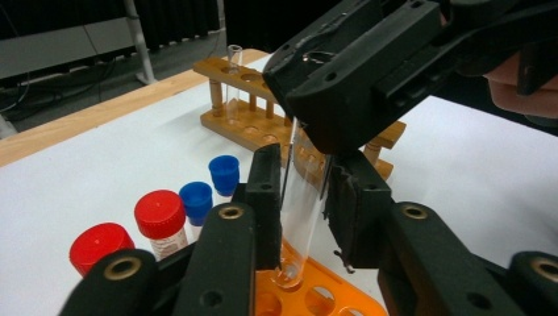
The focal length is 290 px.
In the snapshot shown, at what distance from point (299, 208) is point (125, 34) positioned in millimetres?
1875

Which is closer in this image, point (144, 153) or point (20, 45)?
point (144, 153)

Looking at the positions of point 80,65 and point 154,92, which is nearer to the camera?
point 154,92

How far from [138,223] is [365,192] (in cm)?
9.9

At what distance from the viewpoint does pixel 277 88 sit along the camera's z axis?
0.282 feet

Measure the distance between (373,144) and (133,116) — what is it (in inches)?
12.75

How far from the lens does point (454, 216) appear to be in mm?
283

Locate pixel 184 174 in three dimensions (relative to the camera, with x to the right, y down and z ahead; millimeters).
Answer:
(-102, 18, 313)

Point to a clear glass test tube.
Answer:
(300, 224)

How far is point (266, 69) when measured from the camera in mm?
88

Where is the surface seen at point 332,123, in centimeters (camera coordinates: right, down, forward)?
(1.4, -0.9, 7.3)

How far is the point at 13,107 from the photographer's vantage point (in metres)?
1.511

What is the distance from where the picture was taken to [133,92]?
1.605ft

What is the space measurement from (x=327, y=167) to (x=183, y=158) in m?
0.280

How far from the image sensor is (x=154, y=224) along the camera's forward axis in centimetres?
12.0

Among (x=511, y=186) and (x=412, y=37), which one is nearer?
(x=412, y=37)

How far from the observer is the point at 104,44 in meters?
1.532

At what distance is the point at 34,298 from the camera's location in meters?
0.209
